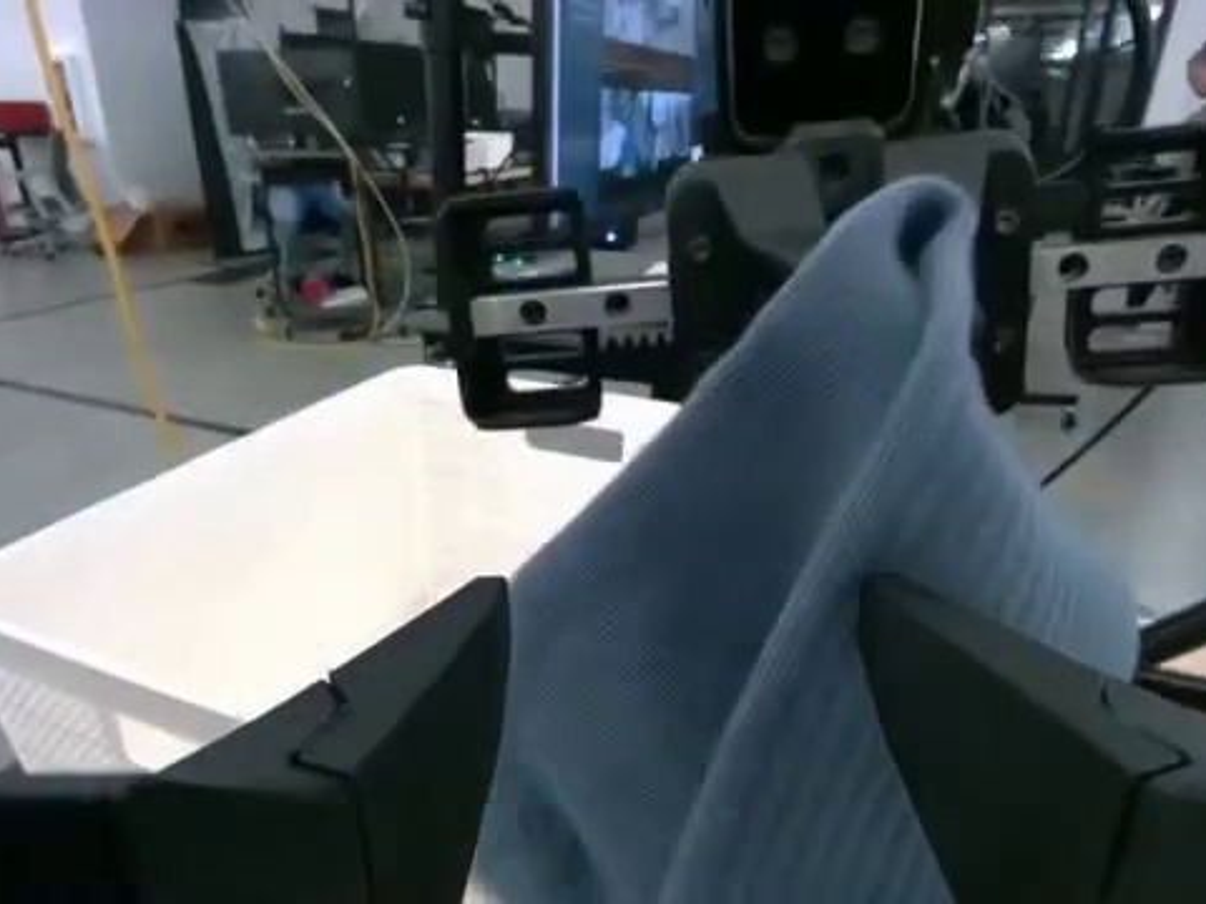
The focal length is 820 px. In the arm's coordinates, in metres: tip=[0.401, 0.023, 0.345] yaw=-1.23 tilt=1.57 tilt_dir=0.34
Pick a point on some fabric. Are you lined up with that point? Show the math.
Fabric: at (850, 578)
Where the gripper would land if lowered vertically: (665, 776)
Gap right in the picture ≈ 0.022 m
Gap up in the picture ≈ -0.001 m
Picture right, in the arm's axes = (cos(yaw), sin(yaw)) = (cos(-1.23), sin(-1.23)) = (0.334, -0.942)
Picture up, in the arm's axes = (-sin(yaw), cos(yaw)) = (0.942, 0.334)
Move = gap right · picture right + gap up · picture up = 0.022 · (0.334, -0.942) + (-0.001) · (0.942, 0.334) = (0.006, -0.021) m
New position = tip + move = (0.401, 0.023) + (0.006, -0.021) = (0.407, 0.002) m
Distance to move = √(0.006² + (-0.021)²) = 0.022 m
Lined up (within 0.02 m)? 0.022 ≥ 0.02, so no
